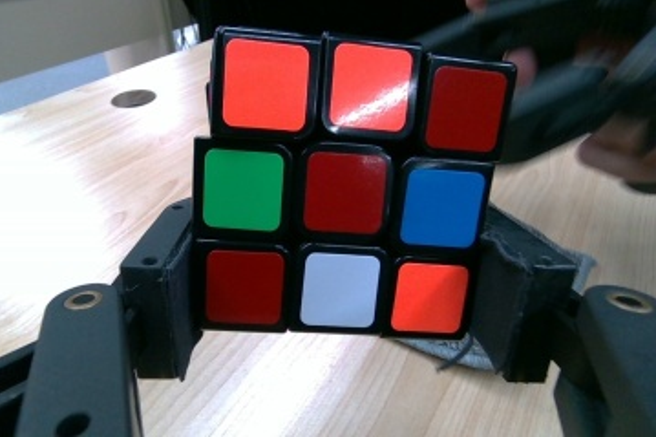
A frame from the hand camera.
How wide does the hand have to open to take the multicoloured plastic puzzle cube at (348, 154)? 60 millimeters
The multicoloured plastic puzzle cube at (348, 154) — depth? 78 millimeters
